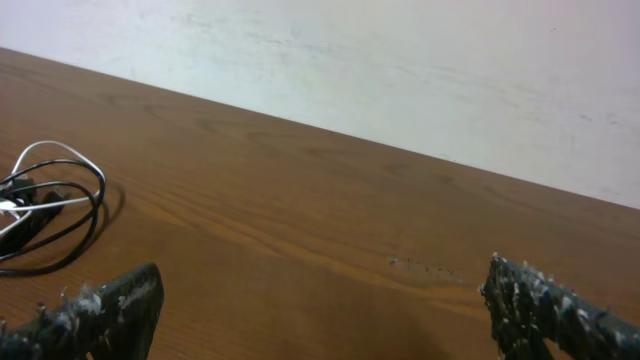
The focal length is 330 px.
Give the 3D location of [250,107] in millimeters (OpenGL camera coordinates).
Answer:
(-127, 136, -621)

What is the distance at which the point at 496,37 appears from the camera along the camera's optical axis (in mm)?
464

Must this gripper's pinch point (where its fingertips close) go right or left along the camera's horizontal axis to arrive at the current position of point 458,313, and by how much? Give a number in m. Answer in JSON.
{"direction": "right", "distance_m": 0.133}

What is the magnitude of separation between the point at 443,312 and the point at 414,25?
1.320ft

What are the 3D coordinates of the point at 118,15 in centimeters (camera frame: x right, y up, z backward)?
(-37.5, 30.8, -60.7)

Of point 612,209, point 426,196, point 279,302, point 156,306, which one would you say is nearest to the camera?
point 156,306

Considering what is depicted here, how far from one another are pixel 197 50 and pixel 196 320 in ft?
1.66

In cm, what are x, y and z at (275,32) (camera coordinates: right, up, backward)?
(-7.0, 24.7, -54.6)

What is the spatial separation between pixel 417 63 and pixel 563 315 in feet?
1.64

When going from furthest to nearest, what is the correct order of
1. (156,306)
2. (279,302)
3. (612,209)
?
(612,209), (279,302), (156,306)

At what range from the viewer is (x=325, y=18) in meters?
0.52

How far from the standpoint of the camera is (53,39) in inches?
26.42

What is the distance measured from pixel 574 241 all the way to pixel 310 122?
43.8 cm

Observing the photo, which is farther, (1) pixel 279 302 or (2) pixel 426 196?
(2) pixel 426 196

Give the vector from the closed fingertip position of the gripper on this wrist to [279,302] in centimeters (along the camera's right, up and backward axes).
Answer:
(-3.2, -7.3, -18.7)

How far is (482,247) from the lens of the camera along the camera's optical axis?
15.28 inches

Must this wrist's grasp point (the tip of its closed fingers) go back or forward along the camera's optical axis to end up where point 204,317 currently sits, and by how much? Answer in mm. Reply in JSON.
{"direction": "forward", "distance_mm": 164}

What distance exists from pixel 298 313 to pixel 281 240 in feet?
0.29

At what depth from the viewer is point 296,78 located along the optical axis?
22.51 inches

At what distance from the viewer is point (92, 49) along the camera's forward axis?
65.7 centimetres

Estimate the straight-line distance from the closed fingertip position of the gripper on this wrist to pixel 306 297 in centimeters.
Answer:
20.9

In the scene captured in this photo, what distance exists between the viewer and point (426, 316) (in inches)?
11.53

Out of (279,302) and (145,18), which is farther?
(145,18)

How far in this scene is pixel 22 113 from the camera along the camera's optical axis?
0.48 metres

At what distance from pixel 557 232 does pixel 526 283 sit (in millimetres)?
455

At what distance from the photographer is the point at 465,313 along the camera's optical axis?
30.3 centimetres

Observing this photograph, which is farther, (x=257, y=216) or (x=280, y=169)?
(x=280, y=169)
